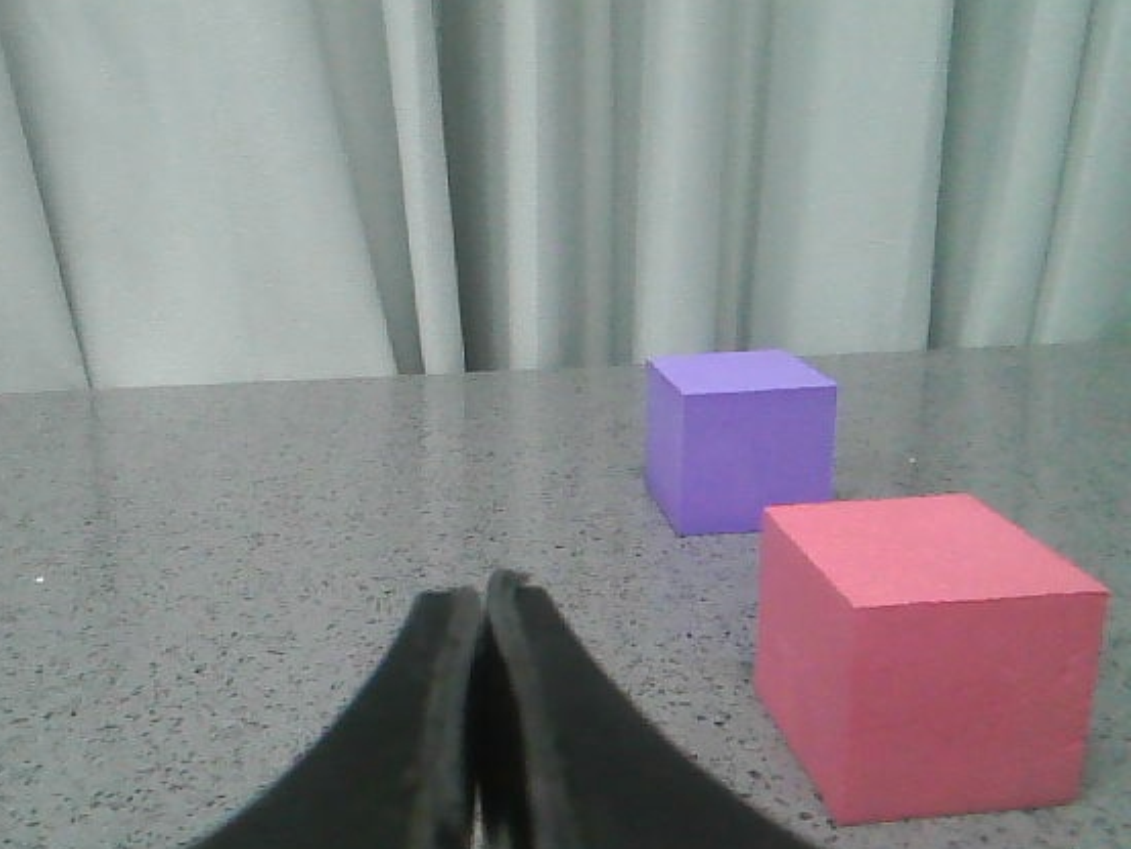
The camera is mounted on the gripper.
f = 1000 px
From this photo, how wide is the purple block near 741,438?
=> Side to side, the width of the purple block near 741,438 is about 3.2 inches.
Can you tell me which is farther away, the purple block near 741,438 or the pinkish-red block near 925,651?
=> Measured from the camera, the farther of the purple block near 741,438 and the pinkish-red block near 925,651 is the purple block.
